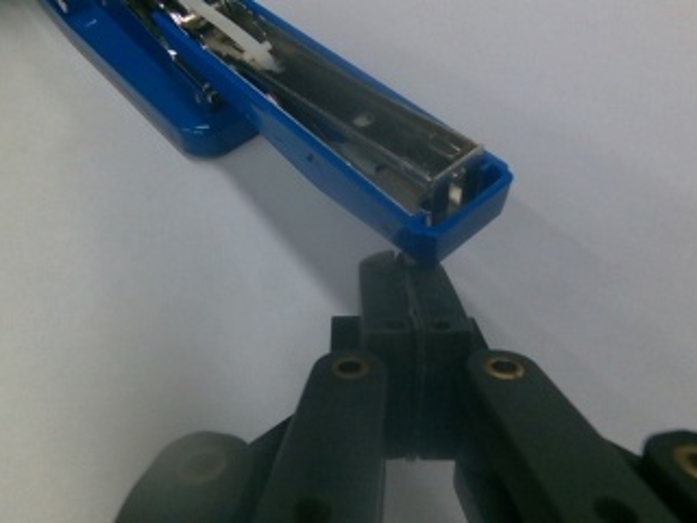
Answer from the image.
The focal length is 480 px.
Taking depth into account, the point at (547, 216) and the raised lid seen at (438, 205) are 5.7 cm apart.
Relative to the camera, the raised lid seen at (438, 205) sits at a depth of 9.5 cm.
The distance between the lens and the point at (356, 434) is 5.6 cm.
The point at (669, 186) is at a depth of 14.1 cm.
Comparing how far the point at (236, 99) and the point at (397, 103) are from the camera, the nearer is the point at (397, 103).
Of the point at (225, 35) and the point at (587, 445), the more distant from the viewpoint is the point at (225, 35).
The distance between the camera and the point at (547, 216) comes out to 13.7 cm.
